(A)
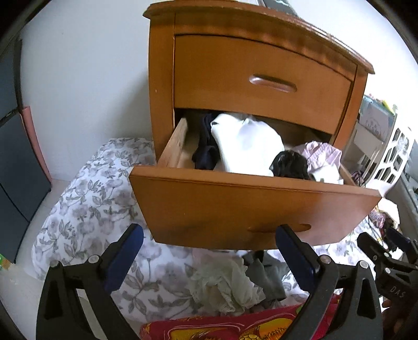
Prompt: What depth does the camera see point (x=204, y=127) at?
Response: ~28.2 cm

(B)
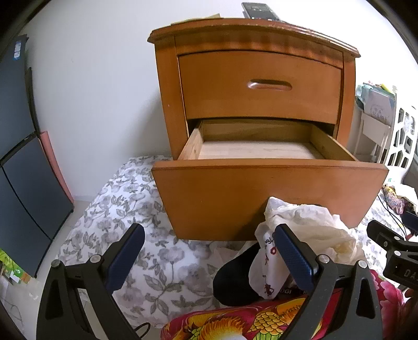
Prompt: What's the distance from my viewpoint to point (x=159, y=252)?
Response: ~37.2 cm

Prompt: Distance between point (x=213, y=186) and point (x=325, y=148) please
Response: ~35.9 cm

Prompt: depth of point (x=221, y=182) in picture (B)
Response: ~18.7 cm

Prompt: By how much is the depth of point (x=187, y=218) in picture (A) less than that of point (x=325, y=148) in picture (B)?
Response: 15.7 cm

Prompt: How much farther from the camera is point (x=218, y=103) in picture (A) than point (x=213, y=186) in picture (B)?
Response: 9.2 cm

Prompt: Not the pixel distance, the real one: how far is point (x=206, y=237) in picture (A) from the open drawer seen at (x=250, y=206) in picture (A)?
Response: ~8.9 cm

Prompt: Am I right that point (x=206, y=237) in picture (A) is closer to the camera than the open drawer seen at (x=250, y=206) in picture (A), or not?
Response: No

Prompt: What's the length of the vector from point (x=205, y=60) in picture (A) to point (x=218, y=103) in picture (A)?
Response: ~9.0 cm

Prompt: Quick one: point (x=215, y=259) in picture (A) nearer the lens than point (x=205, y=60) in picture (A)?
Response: No

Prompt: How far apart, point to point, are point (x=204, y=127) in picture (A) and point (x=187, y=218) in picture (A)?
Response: ~17.2 cm

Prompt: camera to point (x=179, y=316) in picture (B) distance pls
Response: ~23.7 cm

